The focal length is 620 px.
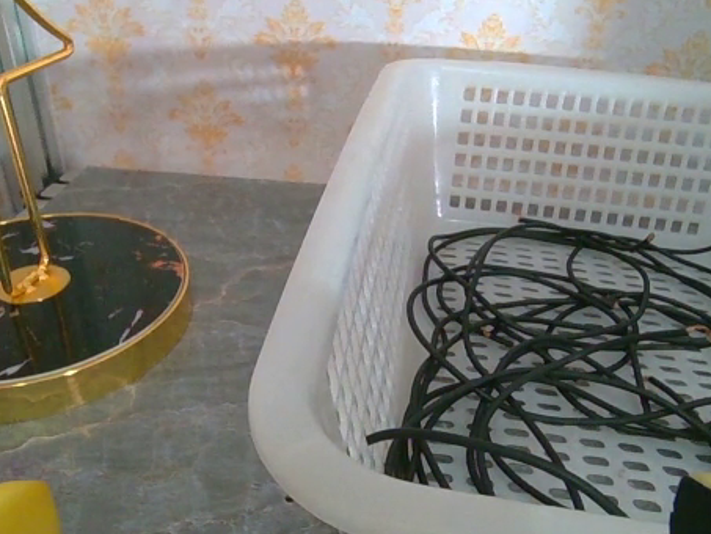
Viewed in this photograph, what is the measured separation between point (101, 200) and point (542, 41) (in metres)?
0.33

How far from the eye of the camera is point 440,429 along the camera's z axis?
0.820 ft

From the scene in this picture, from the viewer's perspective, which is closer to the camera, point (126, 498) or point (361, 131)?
point (126, 498)

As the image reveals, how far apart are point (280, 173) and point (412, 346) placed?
26.6 cm

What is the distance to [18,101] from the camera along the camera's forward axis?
0.47 metres

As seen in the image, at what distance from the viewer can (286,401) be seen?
131mm

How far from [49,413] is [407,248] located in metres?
0.19

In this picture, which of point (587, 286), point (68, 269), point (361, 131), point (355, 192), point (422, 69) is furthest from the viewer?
point (422, 69)

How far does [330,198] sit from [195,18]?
0.31 meters

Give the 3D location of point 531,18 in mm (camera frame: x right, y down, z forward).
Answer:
(124, -175, 436)

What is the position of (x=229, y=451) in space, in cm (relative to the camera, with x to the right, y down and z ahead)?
(-5.1, 7.6, 25.1)

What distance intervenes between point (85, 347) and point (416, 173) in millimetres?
215

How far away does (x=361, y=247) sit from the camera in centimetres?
21.9

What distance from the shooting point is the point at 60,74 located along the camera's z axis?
485 millimetres

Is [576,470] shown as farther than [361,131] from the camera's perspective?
No

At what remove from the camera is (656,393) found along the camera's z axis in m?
0.28

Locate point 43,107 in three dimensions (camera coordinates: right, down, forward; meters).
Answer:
(-0.248, -0.126, 0.490)

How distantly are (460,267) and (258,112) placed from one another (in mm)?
227

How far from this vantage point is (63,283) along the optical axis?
0.31m

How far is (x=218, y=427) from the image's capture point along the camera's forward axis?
10.28 inches

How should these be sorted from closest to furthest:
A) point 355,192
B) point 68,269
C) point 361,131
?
point 355,192, point 361,131, point 68,269

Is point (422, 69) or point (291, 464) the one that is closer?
point (291, 464)

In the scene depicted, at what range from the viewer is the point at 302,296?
0.17m
